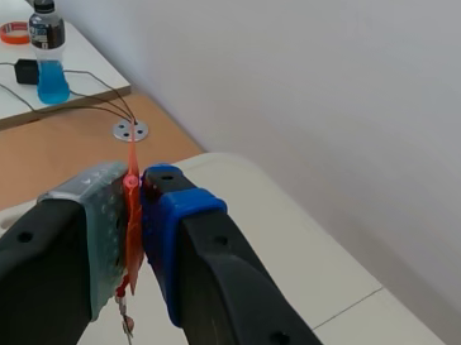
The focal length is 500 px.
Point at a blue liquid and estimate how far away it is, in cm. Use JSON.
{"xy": [53, 89], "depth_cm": 107.6}
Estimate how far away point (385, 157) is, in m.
0.636
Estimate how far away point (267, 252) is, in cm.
54.6
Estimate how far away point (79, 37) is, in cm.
131.7
